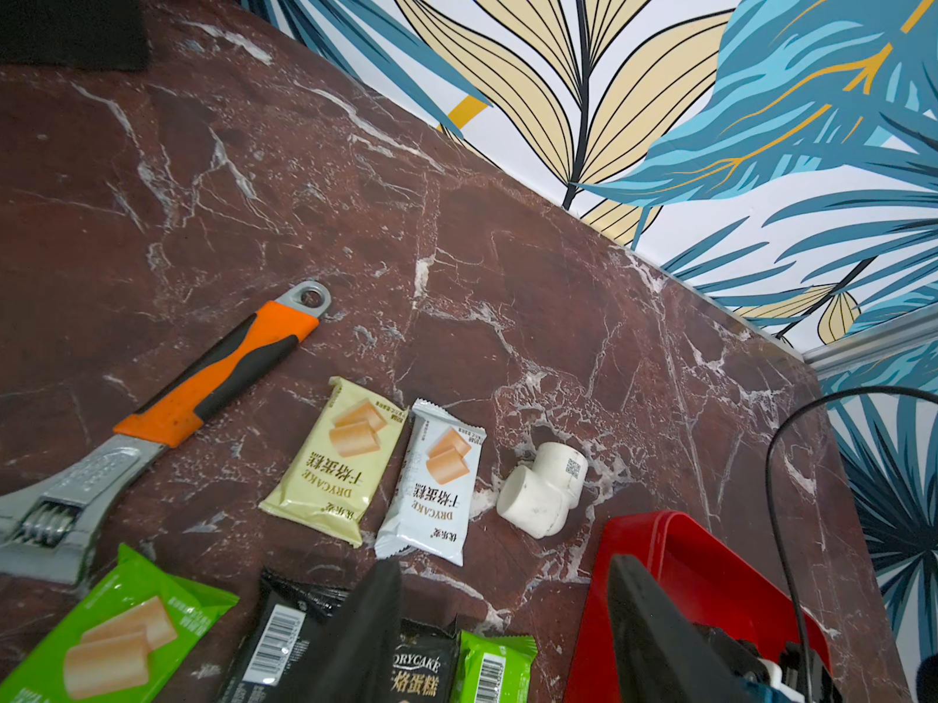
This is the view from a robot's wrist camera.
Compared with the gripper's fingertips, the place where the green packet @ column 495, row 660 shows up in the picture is lower.
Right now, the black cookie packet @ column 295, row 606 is 5.9 inches from the gripper tips.
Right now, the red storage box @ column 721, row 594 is 13.7 inches from the gripper tips.
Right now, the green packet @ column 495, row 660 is 6.7 inches from the gripper tips.
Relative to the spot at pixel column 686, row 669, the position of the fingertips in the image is higher.
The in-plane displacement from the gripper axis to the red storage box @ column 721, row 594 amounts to 7.5 inches to the right and 9.7 inches down.
